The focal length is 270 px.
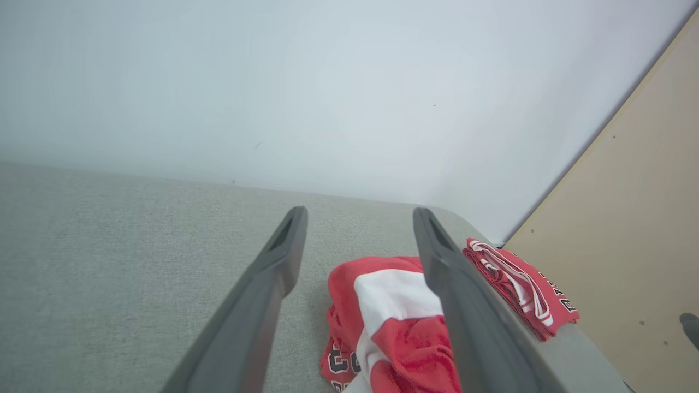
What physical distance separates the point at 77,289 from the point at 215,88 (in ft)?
1.222

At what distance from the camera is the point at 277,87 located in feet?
1.585

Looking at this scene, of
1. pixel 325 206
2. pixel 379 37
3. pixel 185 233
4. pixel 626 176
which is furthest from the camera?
pixel 626 176

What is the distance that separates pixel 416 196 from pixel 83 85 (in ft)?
2.549

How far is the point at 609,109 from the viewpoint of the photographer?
104.1cm

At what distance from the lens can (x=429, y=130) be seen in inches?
27.63

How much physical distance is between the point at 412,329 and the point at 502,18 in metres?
0.746

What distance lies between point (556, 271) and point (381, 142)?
3.380ft

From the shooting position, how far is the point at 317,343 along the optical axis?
0.224 m

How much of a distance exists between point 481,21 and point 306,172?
52.7 centimetres

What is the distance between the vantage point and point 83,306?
0.563ft

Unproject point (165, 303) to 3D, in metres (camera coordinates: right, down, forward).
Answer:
(-0.143, 0.075, 0.197)

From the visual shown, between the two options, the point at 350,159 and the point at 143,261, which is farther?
the point at 350,159

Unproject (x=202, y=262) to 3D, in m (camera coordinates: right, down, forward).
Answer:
(-0.137, 0.052, 0.241)

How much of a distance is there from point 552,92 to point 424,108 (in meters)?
0.510

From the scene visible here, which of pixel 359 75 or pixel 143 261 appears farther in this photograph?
pixel 359 75

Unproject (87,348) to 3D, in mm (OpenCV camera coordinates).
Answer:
(-165, 90, 155)

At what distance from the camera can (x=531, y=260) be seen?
1.194 meters

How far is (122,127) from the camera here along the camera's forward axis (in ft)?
1.354

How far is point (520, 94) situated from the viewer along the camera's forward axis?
0.769 m

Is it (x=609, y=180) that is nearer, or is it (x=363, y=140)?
(x=363, y=140)

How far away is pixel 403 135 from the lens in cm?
67.6

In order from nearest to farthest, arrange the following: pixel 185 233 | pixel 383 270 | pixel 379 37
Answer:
1. pixel 383 270
2. pixel 185 233
3. pixel 379 37
